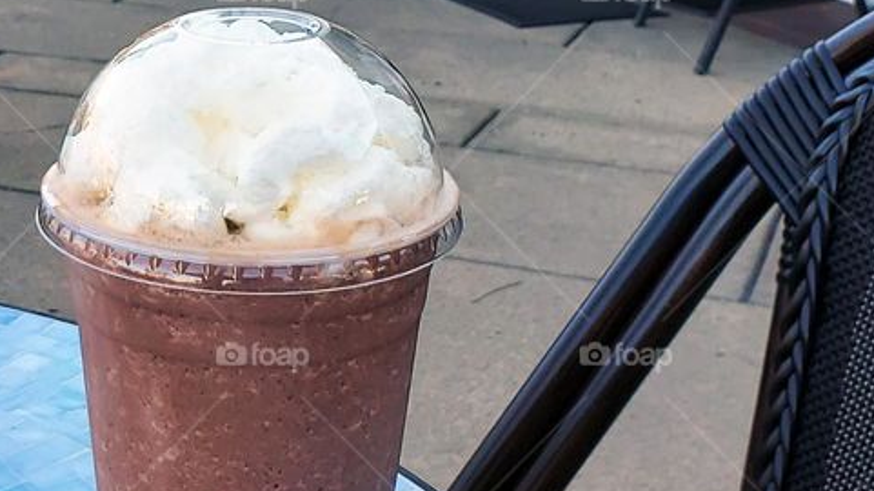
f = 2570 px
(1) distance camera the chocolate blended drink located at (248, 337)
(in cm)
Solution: I'd estimate 59.2 cm.
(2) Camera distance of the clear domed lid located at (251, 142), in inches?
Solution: I'd say 23.2 in.
